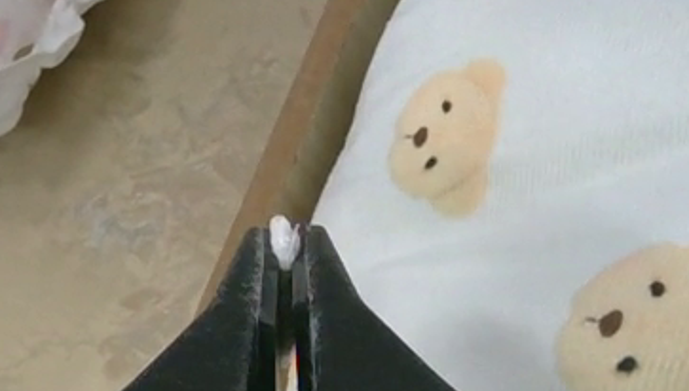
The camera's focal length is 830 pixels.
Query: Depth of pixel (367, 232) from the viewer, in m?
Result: 0.223 m
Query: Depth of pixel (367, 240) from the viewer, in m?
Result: 0.222 m
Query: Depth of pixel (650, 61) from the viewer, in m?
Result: 0.202 m
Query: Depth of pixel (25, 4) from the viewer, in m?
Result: 0.429 m
